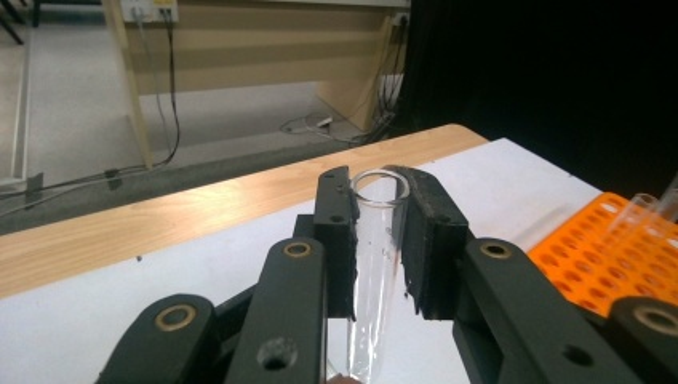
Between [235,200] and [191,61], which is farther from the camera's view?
[191,61]

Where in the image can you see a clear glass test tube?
(376,264)

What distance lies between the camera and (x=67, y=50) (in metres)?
2.501

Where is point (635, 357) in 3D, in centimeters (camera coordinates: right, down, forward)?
(4.7, 2.6, 5.5)

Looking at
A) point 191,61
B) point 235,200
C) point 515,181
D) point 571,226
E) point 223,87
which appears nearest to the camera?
point 571,226

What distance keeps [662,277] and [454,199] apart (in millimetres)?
211

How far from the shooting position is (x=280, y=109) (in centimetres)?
213.3

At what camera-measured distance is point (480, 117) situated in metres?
1.346

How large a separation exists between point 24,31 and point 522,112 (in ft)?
11.585

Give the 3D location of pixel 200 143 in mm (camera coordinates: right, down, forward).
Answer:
(-686, -243, 1721)

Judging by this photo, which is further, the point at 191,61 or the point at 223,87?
the point at 223,87

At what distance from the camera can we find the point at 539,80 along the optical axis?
110.9 cm

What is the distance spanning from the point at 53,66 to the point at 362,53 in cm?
205.2

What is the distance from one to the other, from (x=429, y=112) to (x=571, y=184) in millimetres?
1006

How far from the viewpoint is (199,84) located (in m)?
1.411

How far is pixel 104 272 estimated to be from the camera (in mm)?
293

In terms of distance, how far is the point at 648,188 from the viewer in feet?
2.960

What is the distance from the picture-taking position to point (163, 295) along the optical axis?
28.4 centimetres
